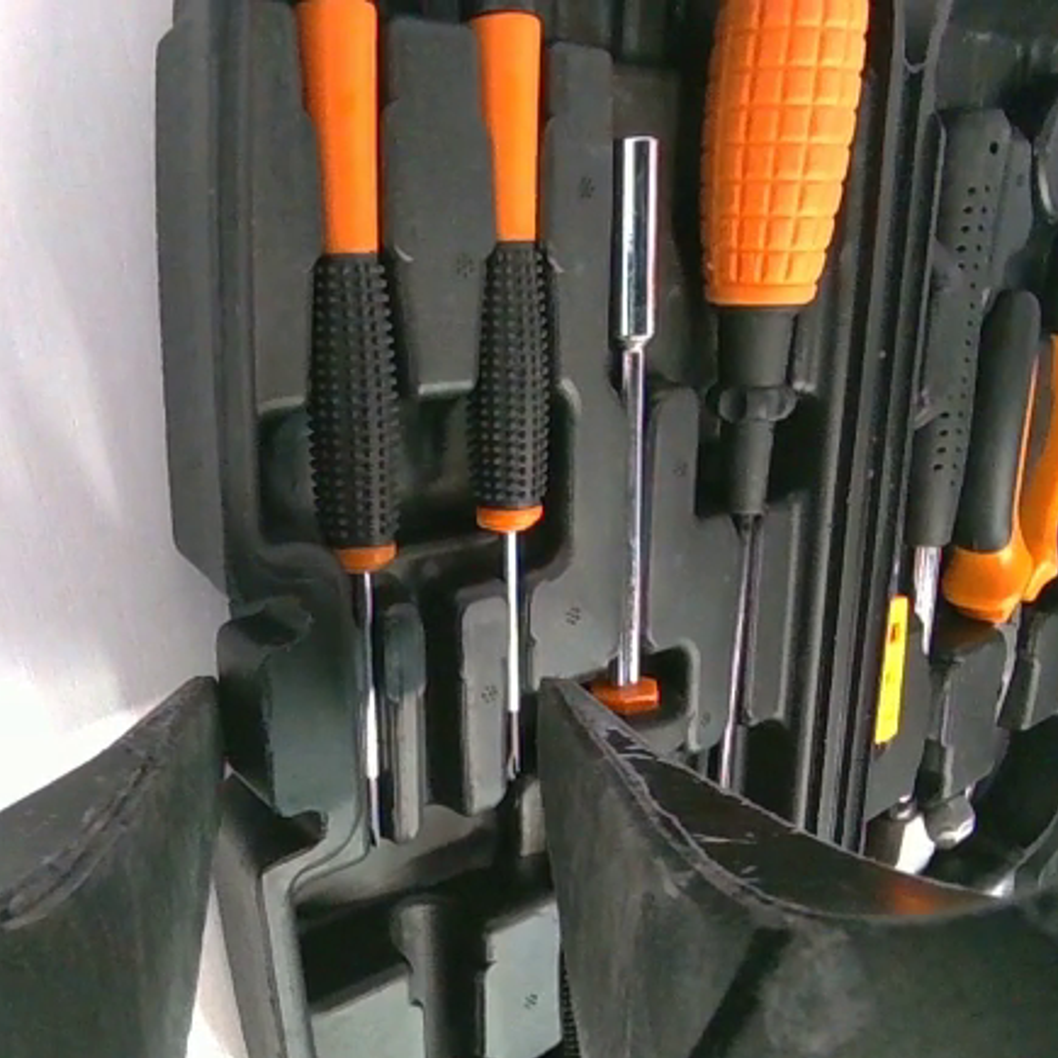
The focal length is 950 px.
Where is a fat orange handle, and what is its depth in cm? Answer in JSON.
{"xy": [786, 54], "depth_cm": 16.0}
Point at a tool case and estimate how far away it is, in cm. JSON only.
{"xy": [397, 959], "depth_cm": 17.3}
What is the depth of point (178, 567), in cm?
15.5
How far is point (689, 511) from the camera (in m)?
0.185
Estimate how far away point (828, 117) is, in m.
0.163
